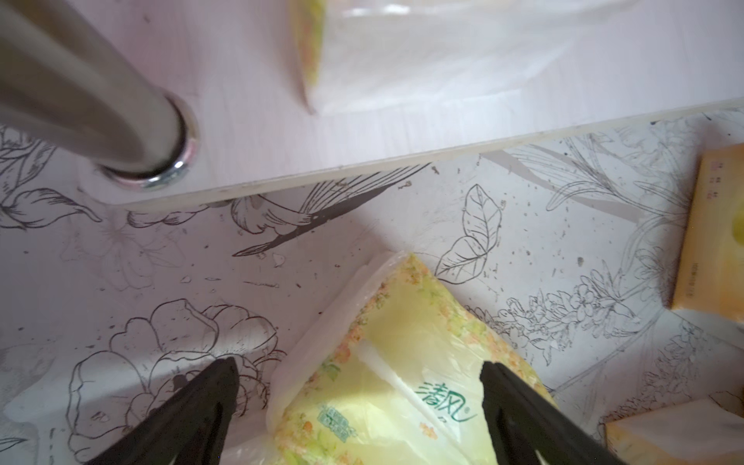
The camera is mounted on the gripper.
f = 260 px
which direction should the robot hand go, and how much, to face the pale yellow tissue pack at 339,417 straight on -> Left by 9 millimeters and down by 27 millimeters.
